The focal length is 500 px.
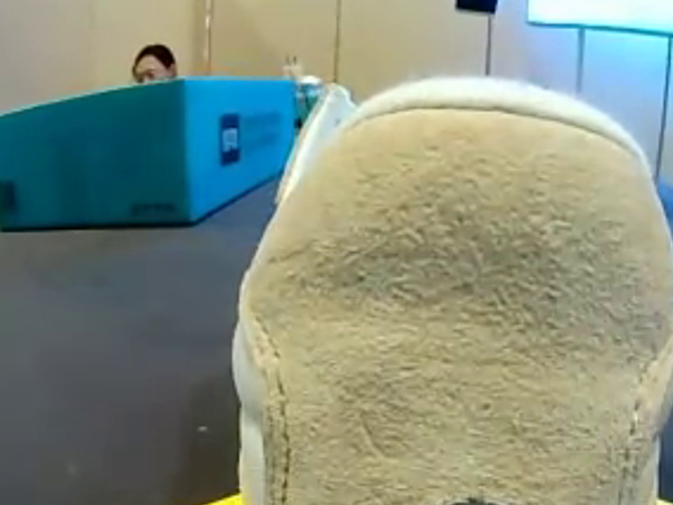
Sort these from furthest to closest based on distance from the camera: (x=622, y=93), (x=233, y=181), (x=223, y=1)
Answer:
1. (x=223, y=1)
2. (x=622, y=93)
3. (x=233, y=181)

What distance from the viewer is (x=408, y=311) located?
3.05 inches

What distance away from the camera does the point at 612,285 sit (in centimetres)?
7.1

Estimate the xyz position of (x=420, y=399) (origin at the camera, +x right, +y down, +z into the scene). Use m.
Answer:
(0.013, 0.023, 0.075)

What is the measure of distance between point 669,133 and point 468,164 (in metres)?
2.283

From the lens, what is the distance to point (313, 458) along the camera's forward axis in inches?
3.06

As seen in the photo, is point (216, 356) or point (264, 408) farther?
point (216, 356)

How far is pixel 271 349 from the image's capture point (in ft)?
0.273

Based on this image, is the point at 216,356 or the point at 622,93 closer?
the point at 216,356

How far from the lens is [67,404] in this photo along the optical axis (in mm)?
200

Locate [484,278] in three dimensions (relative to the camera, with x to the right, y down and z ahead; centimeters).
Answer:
(2.3, 0.4, 7.5)

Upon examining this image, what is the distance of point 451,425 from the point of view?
7.3 cm

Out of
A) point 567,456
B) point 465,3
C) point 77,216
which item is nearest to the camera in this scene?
point 567,456

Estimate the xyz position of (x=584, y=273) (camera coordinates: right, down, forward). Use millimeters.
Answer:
(39, 3, 72)

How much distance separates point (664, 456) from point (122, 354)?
25.5cm

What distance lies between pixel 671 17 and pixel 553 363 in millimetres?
1827

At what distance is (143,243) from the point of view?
1.416ft

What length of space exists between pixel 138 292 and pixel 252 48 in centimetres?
261.6

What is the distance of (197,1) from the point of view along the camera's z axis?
2655 millimetres

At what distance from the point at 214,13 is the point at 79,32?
0.842 meters

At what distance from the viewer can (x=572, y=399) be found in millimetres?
71

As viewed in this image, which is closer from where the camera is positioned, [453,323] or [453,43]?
[453,323]

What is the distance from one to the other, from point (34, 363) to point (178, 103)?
28.2 cm
